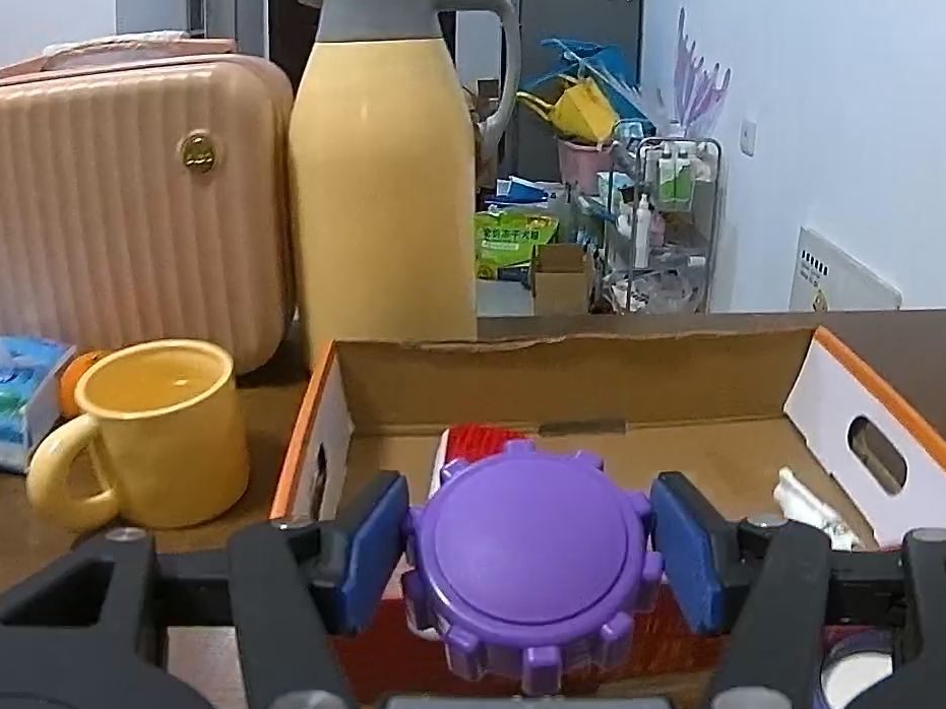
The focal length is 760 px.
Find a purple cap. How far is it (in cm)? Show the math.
Position in the image: (532, 558)
Edges: (407, 545), (655, 590)
Size in the image = sqrt((655 - 407)^2 + (590 - 545)^2) = 252 px
Actual size ≈ 4.5 cm
Distance = focal length * actual size / size in the image = 760 * 4.5 / 252 = 13.6 cm
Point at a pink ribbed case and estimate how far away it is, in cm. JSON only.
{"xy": [75, 218], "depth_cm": 47.2}
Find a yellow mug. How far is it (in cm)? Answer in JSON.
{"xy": [160, 430], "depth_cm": 36.1}
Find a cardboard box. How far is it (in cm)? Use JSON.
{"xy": [718, 406], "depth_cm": 51.0}
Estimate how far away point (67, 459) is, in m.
0.339
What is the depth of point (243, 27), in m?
3.855
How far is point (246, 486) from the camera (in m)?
0.423
